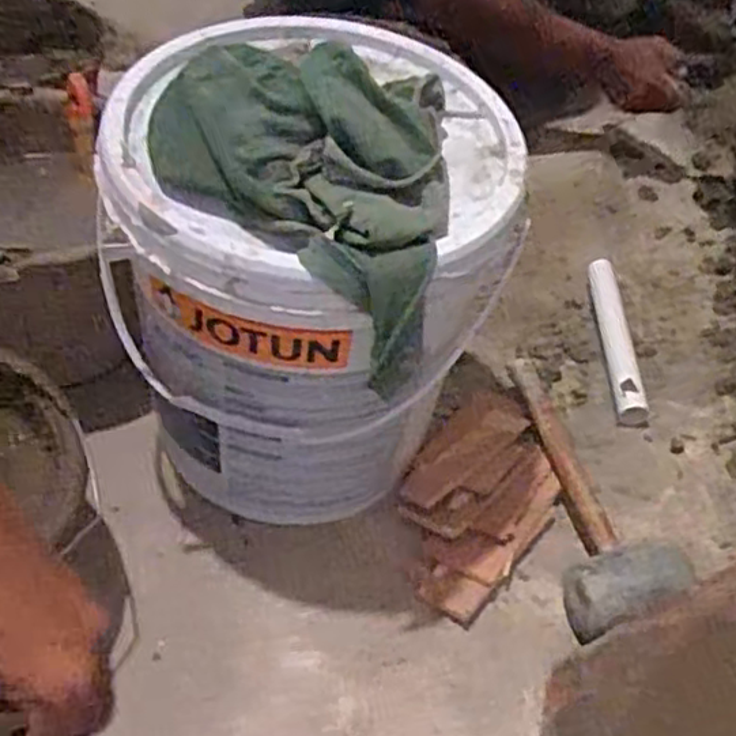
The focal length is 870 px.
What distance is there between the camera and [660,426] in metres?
0.925

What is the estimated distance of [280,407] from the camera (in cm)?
65.9

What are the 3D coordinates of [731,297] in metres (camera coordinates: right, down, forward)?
(0.445, -0.087, 1.068)

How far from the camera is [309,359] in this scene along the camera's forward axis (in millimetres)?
608

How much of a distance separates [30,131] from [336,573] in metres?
0.581

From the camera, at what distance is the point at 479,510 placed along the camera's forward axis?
807 millimetres

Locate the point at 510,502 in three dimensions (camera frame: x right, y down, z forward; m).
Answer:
(0.133, 0.125, 0.822)

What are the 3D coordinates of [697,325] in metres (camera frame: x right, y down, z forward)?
(0.394, -0.051, 1.045)

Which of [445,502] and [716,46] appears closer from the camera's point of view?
[445,502]

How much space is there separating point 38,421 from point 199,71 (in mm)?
307

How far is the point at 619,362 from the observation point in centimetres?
94.5

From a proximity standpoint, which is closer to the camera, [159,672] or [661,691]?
[661,691]

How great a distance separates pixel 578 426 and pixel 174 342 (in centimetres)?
45.6

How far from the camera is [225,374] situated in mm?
656

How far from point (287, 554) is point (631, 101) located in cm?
88.5

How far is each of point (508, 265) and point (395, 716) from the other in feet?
1.197

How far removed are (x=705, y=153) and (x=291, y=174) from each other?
0.887 metres

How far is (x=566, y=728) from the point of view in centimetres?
66.3

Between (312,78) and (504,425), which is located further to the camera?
(504,425)

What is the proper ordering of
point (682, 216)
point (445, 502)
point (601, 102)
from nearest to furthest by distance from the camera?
point (445, 502) < point (682, 216) < point (601, 102)

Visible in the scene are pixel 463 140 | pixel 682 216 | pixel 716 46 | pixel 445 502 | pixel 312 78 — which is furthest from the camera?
pixel 716 46

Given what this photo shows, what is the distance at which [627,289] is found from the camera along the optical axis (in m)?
1.070

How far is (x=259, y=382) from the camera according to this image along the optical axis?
25.52 inches
